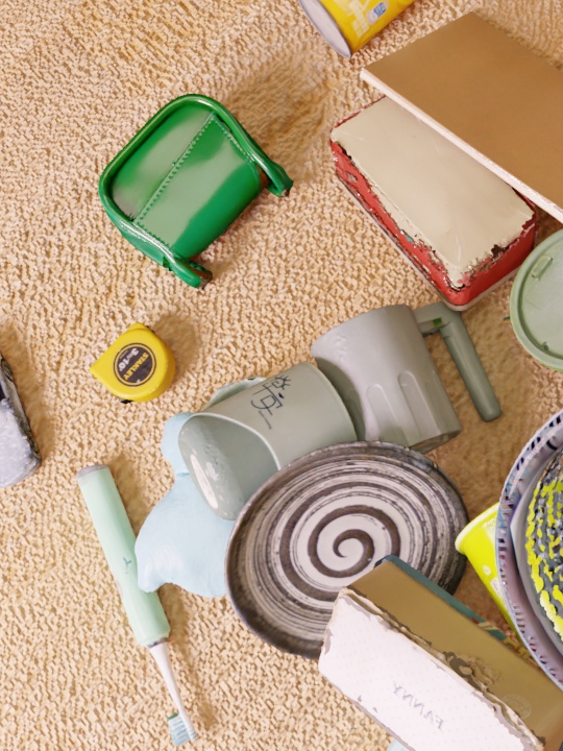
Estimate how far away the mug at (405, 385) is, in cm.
72.1
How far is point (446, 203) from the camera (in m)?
0.688
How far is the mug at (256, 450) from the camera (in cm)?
69.5
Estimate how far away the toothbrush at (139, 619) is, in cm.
73.3
